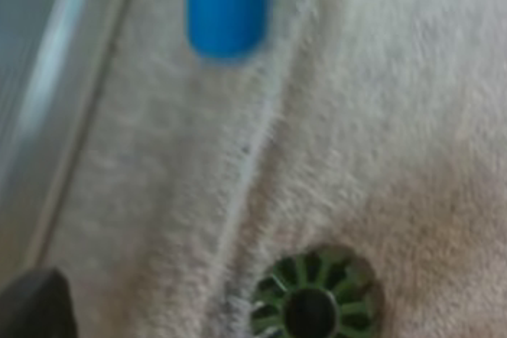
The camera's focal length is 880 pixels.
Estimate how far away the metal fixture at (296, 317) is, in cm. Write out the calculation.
Real size ≈ 4.1 cm
Edges: (252, 326), (375, 303)
Size in pixels = √((375 - 252)² + (326 - 303)²) = 125 px
Depth = focal length × real size / size in pixels = 880 × 4.1 / 125 = 28.9 cm
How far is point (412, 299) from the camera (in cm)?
31.6
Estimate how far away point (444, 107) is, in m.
0.322
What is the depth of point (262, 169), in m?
0.330
